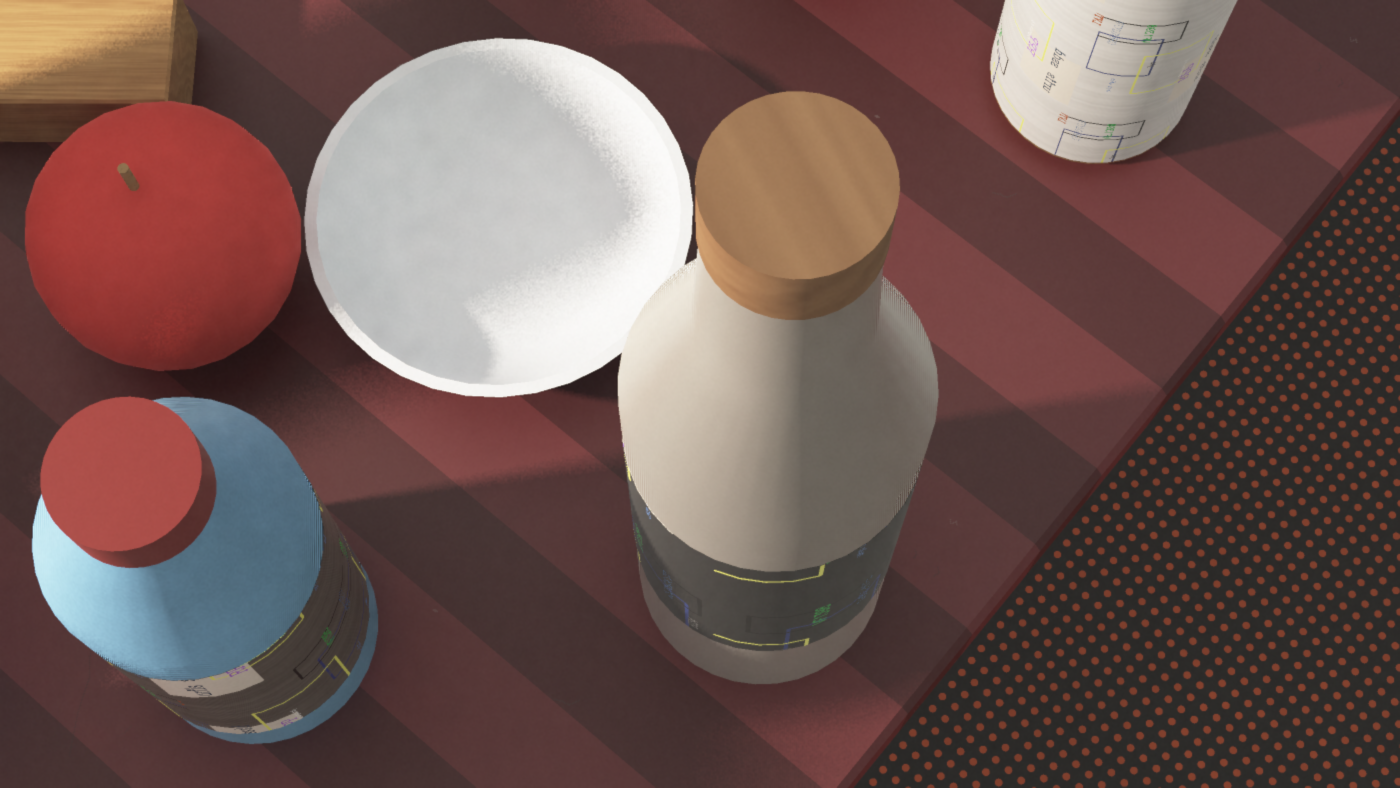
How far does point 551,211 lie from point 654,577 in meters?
0.124

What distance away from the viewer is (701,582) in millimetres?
444

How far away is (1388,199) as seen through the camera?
1262 mm

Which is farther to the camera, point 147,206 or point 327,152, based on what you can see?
point 327,152

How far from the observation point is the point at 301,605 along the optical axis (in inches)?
17.76

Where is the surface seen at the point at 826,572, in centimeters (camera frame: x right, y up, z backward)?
(2.5, -3.5, -42.7)

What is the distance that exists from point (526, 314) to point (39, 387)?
12.5 centimetres

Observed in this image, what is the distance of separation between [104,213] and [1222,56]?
29.2cm

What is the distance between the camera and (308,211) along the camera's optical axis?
21.25 inches

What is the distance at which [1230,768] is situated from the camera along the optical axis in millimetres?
1159

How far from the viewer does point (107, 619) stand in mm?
429

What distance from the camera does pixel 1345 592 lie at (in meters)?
1.189

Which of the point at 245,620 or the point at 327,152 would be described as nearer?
the point at 245,620

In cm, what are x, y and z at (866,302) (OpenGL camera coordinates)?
(2.6, 1.4, -34.1)

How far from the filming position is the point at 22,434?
54.9 centimetres

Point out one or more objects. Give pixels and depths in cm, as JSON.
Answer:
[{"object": "bowl", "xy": [496, 216], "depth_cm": 56.3}]

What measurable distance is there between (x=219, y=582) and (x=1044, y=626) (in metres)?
0.813

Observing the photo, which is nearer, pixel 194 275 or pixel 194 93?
pixel 194 275
